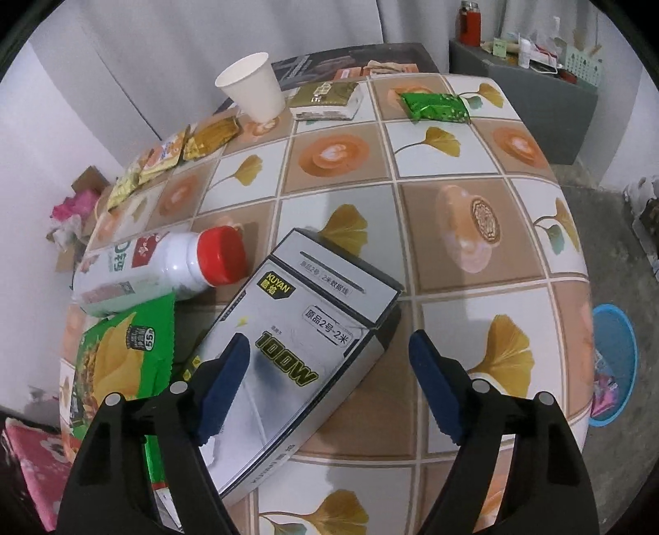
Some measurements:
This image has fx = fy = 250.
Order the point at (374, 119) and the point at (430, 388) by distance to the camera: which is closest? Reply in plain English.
Pretty sure it's the point at (430, 388).
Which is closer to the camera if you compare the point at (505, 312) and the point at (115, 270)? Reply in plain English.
That would be the point at (505, 312).
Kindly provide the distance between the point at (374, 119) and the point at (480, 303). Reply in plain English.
Roughly 21.5 cm in a straight line.
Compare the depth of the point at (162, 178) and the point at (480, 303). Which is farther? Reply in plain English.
Farther: the point at (162, 178)
